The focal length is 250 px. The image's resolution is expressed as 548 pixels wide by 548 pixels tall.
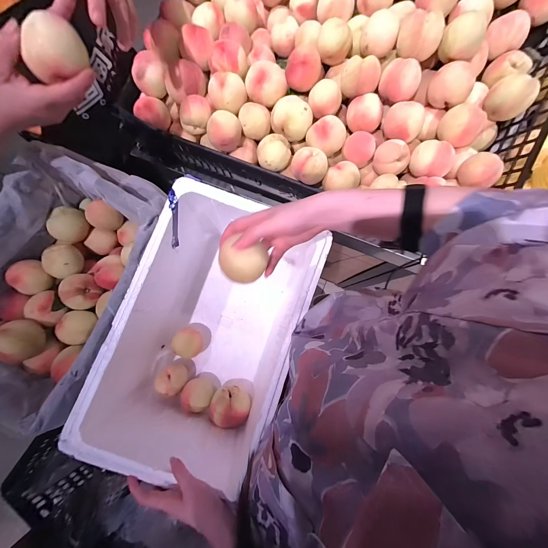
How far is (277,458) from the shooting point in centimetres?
24.6

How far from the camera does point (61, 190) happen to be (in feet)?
1.729

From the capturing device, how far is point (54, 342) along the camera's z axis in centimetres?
51.4

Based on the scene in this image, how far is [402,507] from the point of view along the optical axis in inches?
4.77

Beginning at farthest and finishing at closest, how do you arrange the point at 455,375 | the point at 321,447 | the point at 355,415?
1. the point at 321,447
2. the point at 355,415
3. the point at 455,375

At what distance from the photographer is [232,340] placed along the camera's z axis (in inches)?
24.97

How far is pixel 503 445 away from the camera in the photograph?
4.29 inches

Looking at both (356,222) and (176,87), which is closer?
(356,222)

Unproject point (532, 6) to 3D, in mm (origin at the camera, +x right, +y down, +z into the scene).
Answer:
(458, -474, 448)

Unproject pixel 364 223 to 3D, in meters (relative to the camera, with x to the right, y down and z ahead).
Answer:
(0.104, -0.058, 0.292)

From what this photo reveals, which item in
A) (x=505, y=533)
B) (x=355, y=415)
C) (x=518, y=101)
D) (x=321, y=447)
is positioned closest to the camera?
(x=505, y=533)

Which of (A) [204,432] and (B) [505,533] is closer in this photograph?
(B) [505,533]

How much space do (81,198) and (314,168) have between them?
52.5cm

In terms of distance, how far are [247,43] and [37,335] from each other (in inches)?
29.26

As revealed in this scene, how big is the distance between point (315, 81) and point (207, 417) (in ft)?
2.443

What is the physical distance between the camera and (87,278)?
0.528m

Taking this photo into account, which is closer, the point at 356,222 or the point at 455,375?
the point at 455,375

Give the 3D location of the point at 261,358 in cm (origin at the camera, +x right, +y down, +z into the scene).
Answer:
(-3.1, 20.9, 63.0)

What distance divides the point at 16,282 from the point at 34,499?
0.949 m

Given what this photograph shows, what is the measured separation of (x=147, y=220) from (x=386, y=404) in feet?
1.435

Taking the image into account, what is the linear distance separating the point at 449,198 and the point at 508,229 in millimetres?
62

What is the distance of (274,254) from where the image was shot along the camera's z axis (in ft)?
1.122

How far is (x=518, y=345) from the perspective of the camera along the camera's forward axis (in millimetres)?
126
